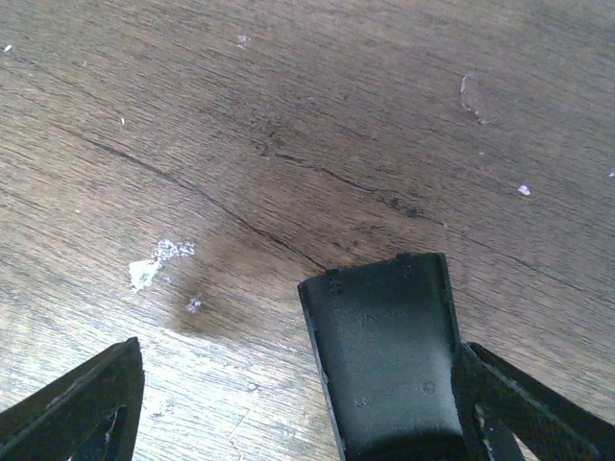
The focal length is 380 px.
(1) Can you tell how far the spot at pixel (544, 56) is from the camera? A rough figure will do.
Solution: approximately 10 centimeters
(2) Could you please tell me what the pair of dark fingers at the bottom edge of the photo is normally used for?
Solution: They are normally used for grasping and holding objects.
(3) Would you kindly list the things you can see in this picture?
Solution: There is a black rectangular object, two dark gripper fingers at the bottom edge, and a scratched brown wooden surface with pale marks.
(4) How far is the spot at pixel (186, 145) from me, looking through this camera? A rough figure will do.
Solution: approximately 10 centimeters
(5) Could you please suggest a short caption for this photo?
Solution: Gripper above a worn wooden surface
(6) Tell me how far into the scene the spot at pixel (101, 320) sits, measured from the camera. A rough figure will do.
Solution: approximately 11 centimeters
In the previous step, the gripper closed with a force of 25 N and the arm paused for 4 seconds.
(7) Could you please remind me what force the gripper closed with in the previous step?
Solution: The gripper closed with a force of 25 N.
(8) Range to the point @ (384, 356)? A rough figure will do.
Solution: approximately 10 centimeters
